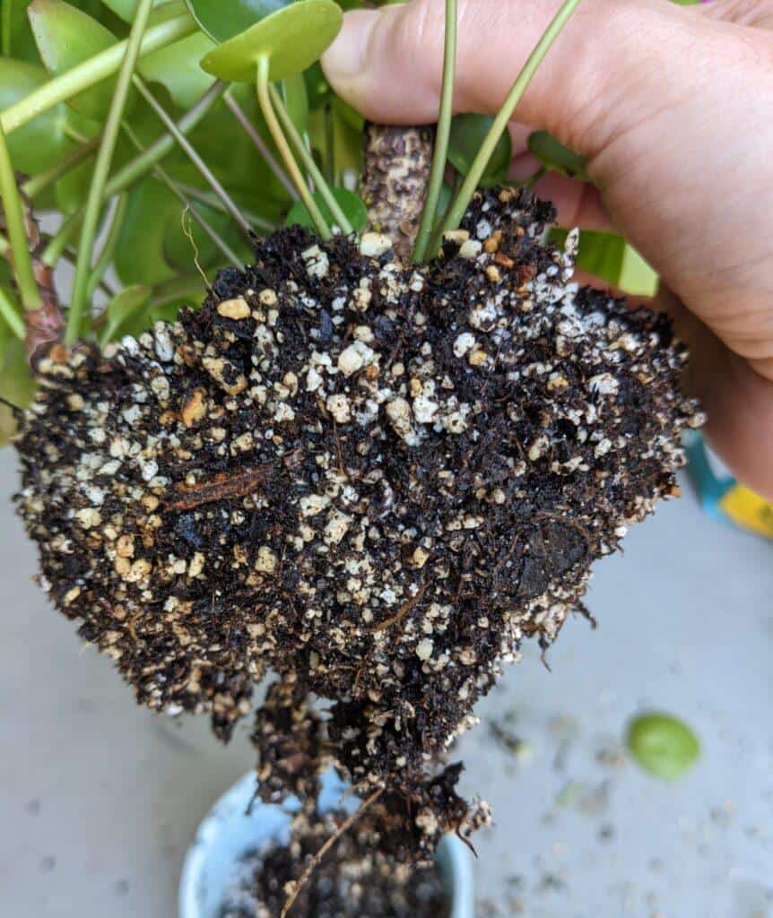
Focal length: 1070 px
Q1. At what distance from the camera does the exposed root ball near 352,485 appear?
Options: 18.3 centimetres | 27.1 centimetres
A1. 18.3 centimetres

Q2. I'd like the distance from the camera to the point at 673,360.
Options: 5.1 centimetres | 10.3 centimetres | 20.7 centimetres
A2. 20.7 centimetres

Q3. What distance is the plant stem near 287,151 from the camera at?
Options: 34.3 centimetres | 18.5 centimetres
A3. 18.5 centimetres

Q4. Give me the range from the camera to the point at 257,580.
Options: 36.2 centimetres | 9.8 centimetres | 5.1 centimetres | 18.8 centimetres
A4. 18.8 centimetres

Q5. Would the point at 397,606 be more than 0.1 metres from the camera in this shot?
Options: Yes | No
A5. Yes

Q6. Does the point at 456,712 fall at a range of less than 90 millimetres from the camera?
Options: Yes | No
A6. No

